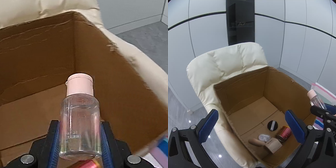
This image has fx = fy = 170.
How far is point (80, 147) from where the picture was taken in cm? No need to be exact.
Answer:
About 10 cm.
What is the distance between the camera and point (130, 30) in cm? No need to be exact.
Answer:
About 140 cm.
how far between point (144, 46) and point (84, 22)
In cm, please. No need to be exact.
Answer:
About 106 cm.
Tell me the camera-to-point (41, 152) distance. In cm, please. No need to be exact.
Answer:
About 8 cm.
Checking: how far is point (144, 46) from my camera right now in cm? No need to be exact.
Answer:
About 126 cm.
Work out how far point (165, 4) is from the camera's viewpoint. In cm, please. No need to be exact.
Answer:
About 136 cm.
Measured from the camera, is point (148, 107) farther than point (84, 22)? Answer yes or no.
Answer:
No.
